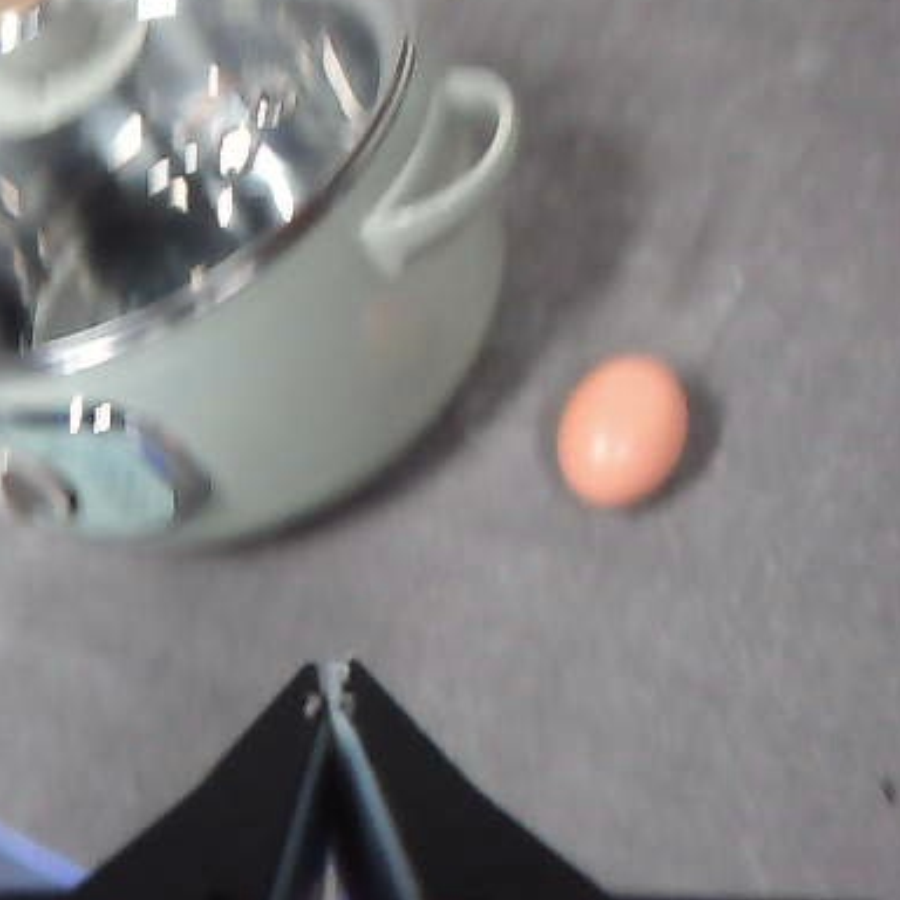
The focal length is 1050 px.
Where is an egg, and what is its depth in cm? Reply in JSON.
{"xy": [624, 425], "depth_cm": 36.3}
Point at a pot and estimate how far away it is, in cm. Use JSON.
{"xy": [169, 244], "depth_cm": 50.8}
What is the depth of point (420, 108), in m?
0.35
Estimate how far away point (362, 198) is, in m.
0.34
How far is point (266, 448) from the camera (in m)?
0.37
